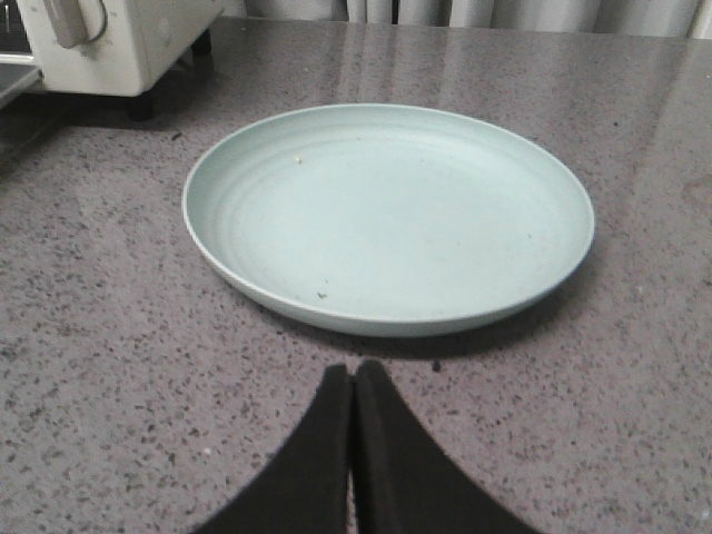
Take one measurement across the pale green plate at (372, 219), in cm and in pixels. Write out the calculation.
True size ≈ 19.0 cm
Opposite edges: (185, 220), (593, 220)
Size in the image = 593 - 185 = 408 px
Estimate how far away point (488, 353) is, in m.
0.23
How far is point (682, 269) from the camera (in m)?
0.28
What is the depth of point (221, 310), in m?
0.24
